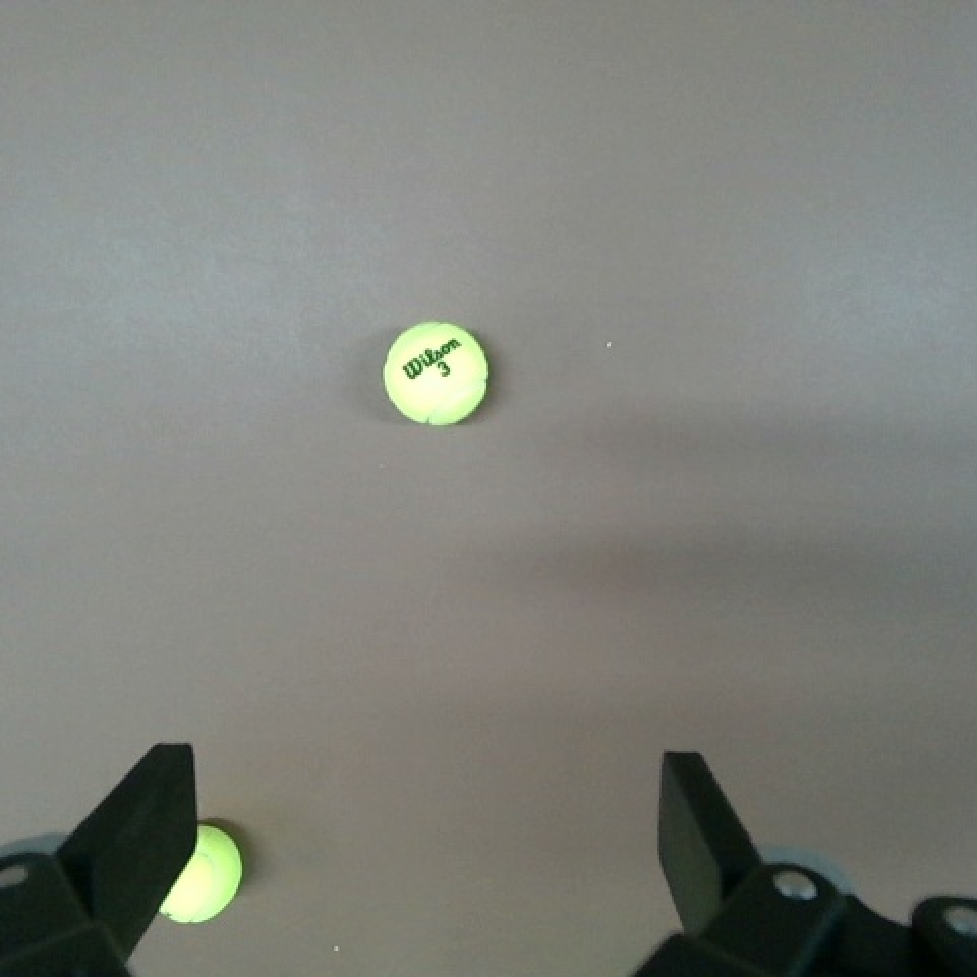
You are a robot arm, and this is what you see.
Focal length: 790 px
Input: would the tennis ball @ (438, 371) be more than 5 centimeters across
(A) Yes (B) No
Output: (A) Yes
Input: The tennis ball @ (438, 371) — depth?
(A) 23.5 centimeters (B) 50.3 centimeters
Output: (B) 50.3 centimeters
